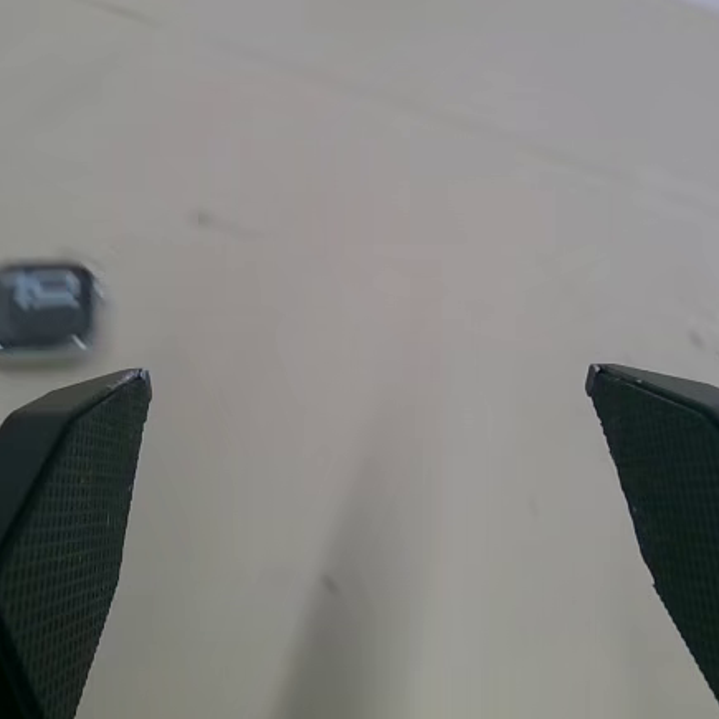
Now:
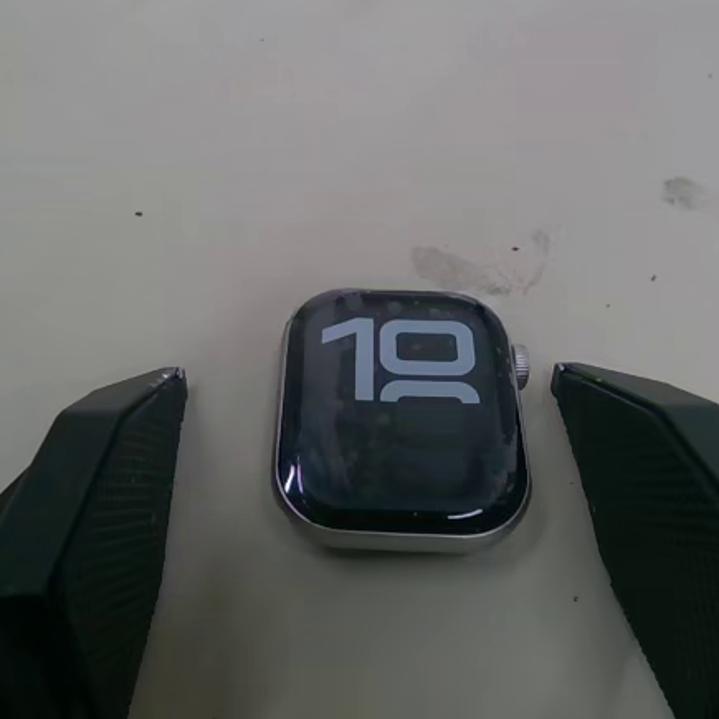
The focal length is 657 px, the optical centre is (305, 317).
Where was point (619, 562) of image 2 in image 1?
on the gripper
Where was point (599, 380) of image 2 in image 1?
on the gripper
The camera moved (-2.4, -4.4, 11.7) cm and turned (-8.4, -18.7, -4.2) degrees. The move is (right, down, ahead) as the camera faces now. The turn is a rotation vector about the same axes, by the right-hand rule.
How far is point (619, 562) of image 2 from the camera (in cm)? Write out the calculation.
Same point in image 1: it moves with the camera, so can't triangulate
Depth by eye ≈ 8.2 cm
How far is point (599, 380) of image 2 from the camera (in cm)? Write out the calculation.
Same point in image 1: it moves with the camera, so can't triangulate
Depth by eye ≈ 8.9 cm
